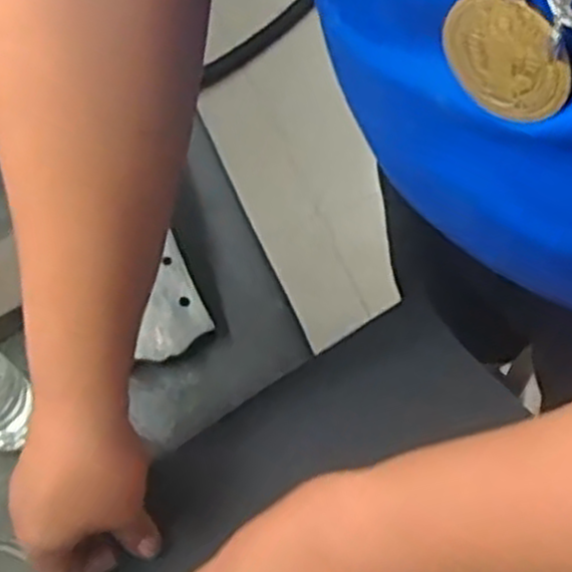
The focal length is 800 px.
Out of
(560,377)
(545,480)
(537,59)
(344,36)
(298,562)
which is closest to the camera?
(537,59)

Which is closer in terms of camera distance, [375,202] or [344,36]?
[344,36]

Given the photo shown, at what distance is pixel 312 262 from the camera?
1487mm

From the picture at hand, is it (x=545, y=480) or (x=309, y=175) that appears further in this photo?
(x=309, y=175)

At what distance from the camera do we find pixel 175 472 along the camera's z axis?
0.523 m

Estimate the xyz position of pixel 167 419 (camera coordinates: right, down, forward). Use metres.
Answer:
(-0.087, 0.098, 0.578)

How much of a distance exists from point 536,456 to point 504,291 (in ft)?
1.190

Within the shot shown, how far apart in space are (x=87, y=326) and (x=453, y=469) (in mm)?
192

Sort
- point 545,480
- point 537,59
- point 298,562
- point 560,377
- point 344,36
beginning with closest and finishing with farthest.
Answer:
point 537,59, point 545,480, point 344,36, point 298,562, point 560,377

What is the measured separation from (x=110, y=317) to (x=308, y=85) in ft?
3.944

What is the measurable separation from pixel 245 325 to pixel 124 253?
0.212 m

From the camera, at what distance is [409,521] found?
354 millimetres

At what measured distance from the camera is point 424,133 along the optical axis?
0.338 metres

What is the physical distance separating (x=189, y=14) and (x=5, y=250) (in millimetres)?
338

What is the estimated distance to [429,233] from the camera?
714mm

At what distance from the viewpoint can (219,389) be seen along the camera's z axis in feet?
1.940

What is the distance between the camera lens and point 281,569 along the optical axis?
0.408m

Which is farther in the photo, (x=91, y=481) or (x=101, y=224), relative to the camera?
(x=91, y=481)

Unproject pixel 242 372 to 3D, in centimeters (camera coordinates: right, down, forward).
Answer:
(-3.3, 6.5, 59.7)

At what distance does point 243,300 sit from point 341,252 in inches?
35.81

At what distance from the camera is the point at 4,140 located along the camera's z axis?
0.377m

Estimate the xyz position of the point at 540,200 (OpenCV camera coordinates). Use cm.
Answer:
(9.3, -3.1, 29.9)

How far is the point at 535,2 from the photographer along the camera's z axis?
0.228 metres
